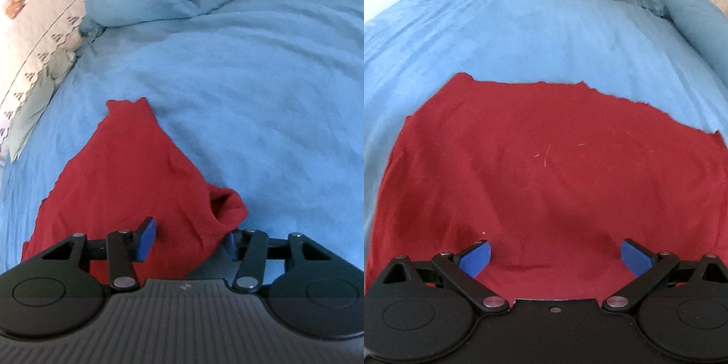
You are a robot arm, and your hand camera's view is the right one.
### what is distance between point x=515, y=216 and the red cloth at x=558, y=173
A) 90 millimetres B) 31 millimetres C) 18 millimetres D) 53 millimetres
D)

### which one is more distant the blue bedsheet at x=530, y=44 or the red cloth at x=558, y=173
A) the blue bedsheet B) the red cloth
A)

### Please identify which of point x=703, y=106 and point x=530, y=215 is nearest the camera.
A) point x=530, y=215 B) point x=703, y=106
A)

